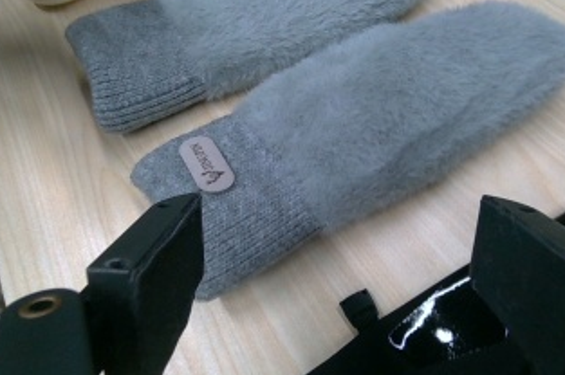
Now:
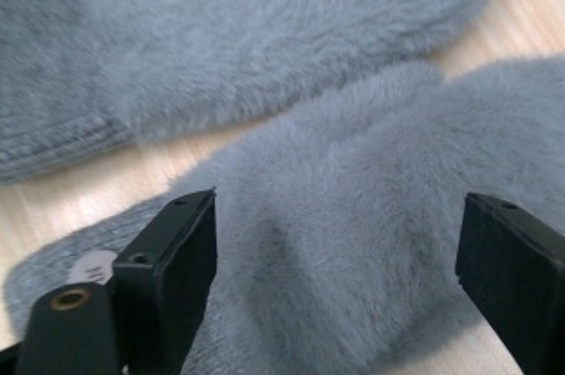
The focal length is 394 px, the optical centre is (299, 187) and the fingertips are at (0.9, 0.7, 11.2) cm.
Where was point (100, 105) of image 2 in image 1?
[184, 69]
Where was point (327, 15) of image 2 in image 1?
[324, 1]
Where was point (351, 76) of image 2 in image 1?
[344, 35]
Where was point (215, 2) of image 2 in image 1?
[253, 3]
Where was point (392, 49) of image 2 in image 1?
[369, 16]
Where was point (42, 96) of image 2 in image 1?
[149, 67]
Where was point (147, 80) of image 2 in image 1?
[214, 50]
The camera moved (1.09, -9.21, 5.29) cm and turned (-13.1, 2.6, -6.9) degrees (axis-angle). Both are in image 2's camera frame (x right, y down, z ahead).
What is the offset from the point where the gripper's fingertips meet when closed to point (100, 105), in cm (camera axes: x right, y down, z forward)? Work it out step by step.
In image 1: (184, 69)
Lens distortion: small
Corrected for the turn = (184, 69) rotated by (13.1, -2.6, 6.9) degrees = (173, -57)
Shift in y = -57 - 105 = -162 px
Pixels from centre = -57 - 187 = -244 px
Depth = (focal length * move down - pixels from centre * move ahead) / shift = (394 * (-9.21) - (-244) * 5.29) / (-162) = (-3628.74 - (-1290.76)) / (-162) = -2337.98 / (-162) = 14.4 cm
Right of the camera = (x - centre x) * depth / focal length = (100 - 299) * 14.4 / 394 = -7.3 cm
Down from the camera = (y - centre y) * depth / focal length = (105 - 187) * 14.4 / 394 = -3.0 cm
From the fingertips = (right, down, depth) - fingertips = (-7.3, -3.0, 14.4) - (0.9, 0.7, 11.2) = (-8.2, -3.7, 3.2) cm
Is that point where the fingertips would close? no
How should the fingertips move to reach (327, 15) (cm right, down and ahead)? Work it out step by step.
In image 1: (324, 1)
Lens distortion: small
Corrected for the turn = (324, 1) rotated by (13.1, -2.6, 6.9) degrees = (340, -120)
Shift in y = -120 - 15 = -135 px
Pixels from centre = -120 - 187 = -307 px
Depth = (focal length * move down - pixels from centre * move ahead) / shift = (394 * (-9.21) - (-307) * 5.29) / (-135) = (-3628.74 - (-1624.03)) / (-135) = -2004.71 / (-135) = 14.8 cm
Right of the camera = (x - centre x) * depth / focal length = (327 - 299) * 14.8 / 394 = 1.1 cm
Down from the camera = (y - centre y) * depth / focal length = (15 - 187) * 14.8 / 394 = -6.5 cm
From the fingertips = (right, down, depth) - fingertips = (1.1, -6.5, 14.8) - (0.9, 0.7, 11.2) = (0.2, -7.2, 3.6) cm
Is that point where the fingertips would close? no
